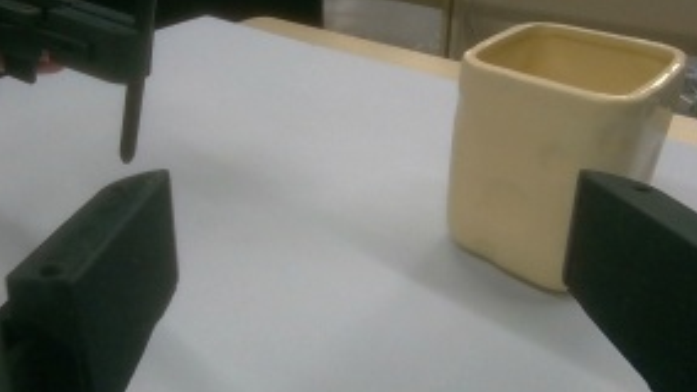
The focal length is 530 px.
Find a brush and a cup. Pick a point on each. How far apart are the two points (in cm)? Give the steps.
Brush: at (143, 18), depth ≈ 21.6 cm
Cup: at (555, 148), depth ≈ 23.0 cm
Difference across the image ≈ 18.1 cm
Depth difference = 23.0 - 21.6 = 1.4 cm
Straight-line distance = √(difference across the image² + depth difference²) = √(18.1² + 1.4²) = 18.2 cm
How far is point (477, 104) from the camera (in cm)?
25.0
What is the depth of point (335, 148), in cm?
40.5
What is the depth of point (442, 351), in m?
0.245
